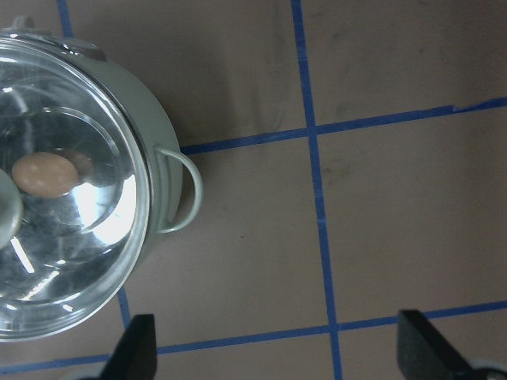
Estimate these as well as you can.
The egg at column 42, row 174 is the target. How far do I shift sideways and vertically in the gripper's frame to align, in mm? 201 mm left, 39 mm up
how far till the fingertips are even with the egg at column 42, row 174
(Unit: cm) 22 cm
